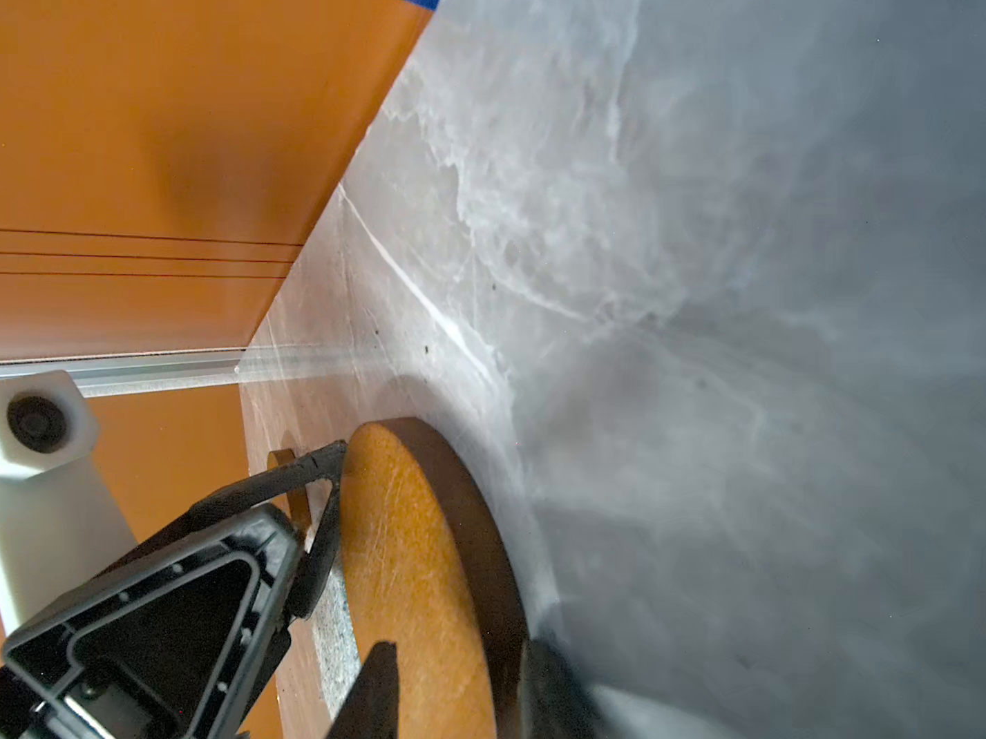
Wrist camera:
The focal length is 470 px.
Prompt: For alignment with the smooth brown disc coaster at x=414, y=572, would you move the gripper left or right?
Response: left

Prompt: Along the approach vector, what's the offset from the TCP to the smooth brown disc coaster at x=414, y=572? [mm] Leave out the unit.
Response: 28

